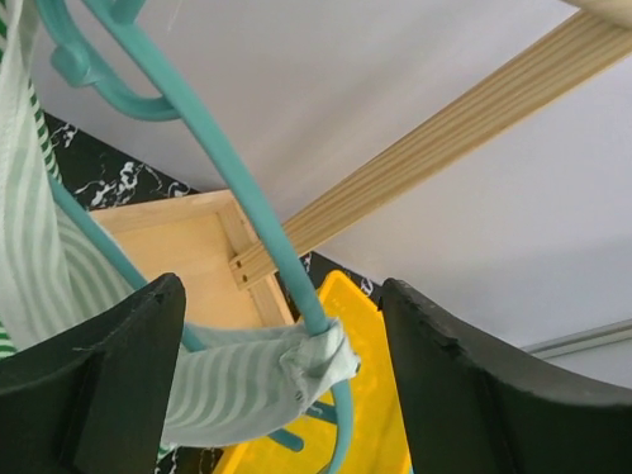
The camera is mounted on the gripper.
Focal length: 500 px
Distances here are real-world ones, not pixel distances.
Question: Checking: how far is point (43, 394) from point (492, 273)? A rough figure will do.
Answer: ~34 inches

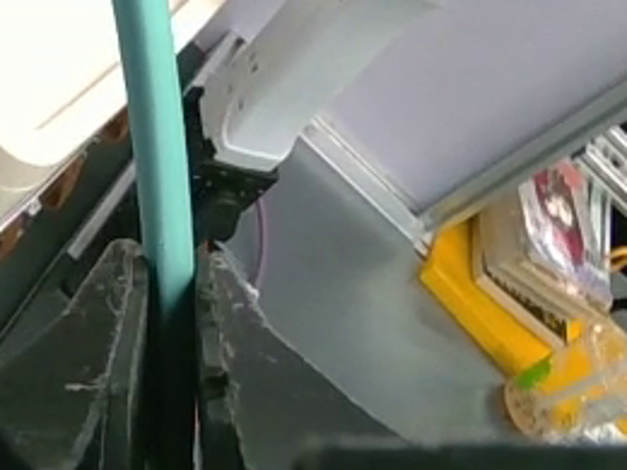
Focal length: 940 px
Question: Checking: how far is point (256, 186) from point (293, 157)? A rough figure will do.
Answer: ~12 inches

